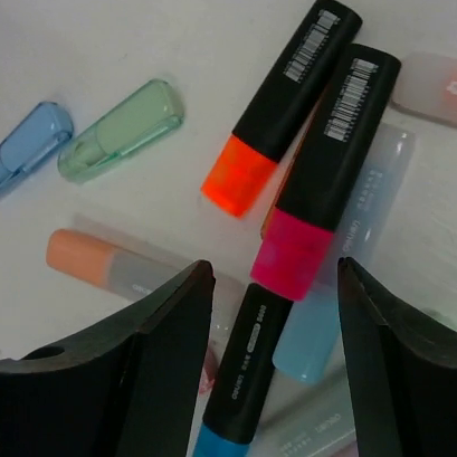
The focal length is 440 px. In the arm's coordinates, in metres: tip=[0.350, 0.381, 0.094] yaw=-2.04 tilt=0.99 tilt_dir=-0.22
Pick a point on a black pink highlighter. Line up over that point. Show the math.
Black pink highlighter: at (323, 164)
Spot straight below the gripper: (305, 264)
Offset right in the image ≈ 0.010 m
Offset up in the image ≈ 0.039 m
Image right, in the arm's axes = (cos(yaw), sin(yaw)) = (cos(-2.04), sin(-2.04)) = (-0.452, -0.892)
Image up, in the arm's axes = (-sin(yaw), cos(yaw)) = (0.892, -0.452)
Move = offset right × image right + offset up × image up = 0.010 × (-0.452, -0.892) + 0.039 × (0.892, -0.452) = (0.030, -0.027) m
New position = tip + move = (0.350, 0.381) + (0.030, -0.027) = (0.380, 0.354) m
Distance to move = √(0.030² + (-0.027)²) = 0.040 m
Already lined up (within 0.02 m)? 0.040 ≥ 0.02, so no
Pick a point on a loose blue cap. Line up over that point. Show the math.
Loose blue cap: at (20, 149)
Spot straight below the gripper: (305, 264)
Offset right in the image ≈ -0.176 m
Offset up in the image ≈ 0.066 m
Image right, in the arm's axes = (cos(yaw), sin(yaw)) = (cos(-2.04), sin(-2.04)) = (-0.452, -0.892)
Image up, in the arm's axes = (-sin(yaw), cos(yaw)) = (0.892, -0.452)
Move = offset right × image right + offset up × image up = -0.176 × (-0.452, -0.892) + 0.066 × (0.892, -0.452) = (0.138, 0.127) m
New position = tip + move = (0.350, 0.381) + (0.138, 0.127) = (0.488, 0.508) m
Distance to move = √(0.138² + 0.127²) = 0.188 m
Already lined up (within 0.02 m)? 0.188 ≥ 0.02, so no
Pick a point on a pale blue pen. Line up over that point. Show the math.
Pale blue pen: at (312, 326)
Spot straight below the gripper: (305, 264)
Offset right in the image ≈ -0.002 m
Offset up in the image ≈ -0.027 m
Image right, in the arm's axes = (cos(yaw), sin(yaw)) = (cos(-2.04), sin(-2.04)) = (-0.452, -0.892)
Image up, in the arm's axes = (-sin(yaw), cos(yaw)) = (0.892, -0.452)
Move = offset right × image right + offset up × image up = -0.002 × (-0.452, -0.892) + (-0.027) × (0.892, -0.452) = (-0.023, 0.014) m
New position = tip + move = (0.350, 0.381) + (-0.023, 0.014) = (0.327, 0.395) m
Distance to move = √((-0.023)² + 0.014²) = 0.027 m
Already lined up (within 0.02 m)? 0.027 ≥ 0.02, so no
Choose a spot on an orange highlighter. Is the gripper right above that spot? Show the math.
Orange highlighter: at (282, 96)
Spot straight below the gripper: (305, 264)
Offset right in the image ≈ -0.011 m
Offset up in the image ≈ 0.073 m
Image right, in the arm's axes = (cos(yaw), sin(yaw)) = (cos(-2.04), sin(-2.04)) = (-0.452, -0.892)
Image up, in the arm's axes = (-sin(yaw), cos(yaw)) = (0.892, -0.452)
Move = offset right × image right + offset up × image up = -0.011 × (-0.452, -0.892) + 0.073 × (0.892, -0.452) = (0.070, -0.023) m
New position = tip + move = (0.350, 0.381) + (0.070, -0.023) = (0.420, 0.358) m
Distance to move = √(0.070² + (-0.023)²) = 0.074 m
Lined up (within 0.02 m)? 0.074 ≥ 0.02, so no
